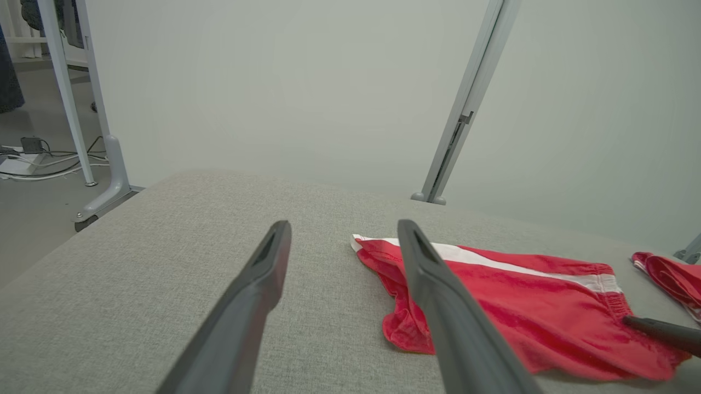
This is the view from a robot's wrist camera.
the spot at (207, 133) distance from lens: 79.7 cm
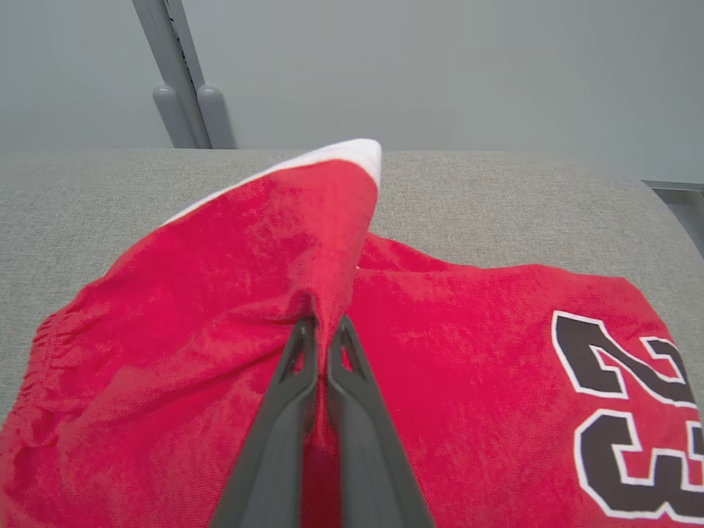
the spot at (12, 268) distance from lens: 21.6 cm
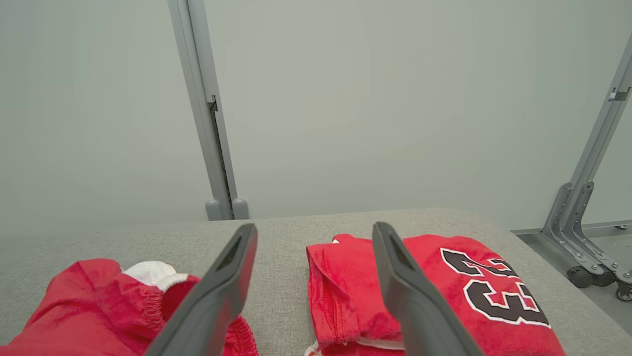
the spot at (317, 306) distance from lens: 24.0 cm
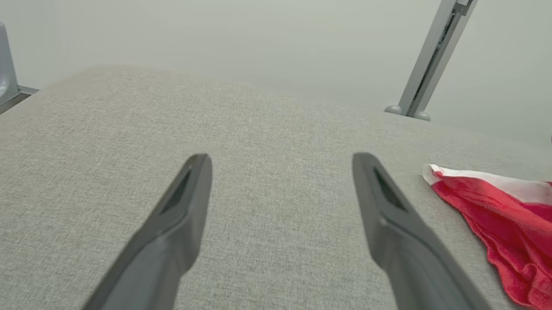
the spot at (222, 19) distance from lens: 78.2 cm
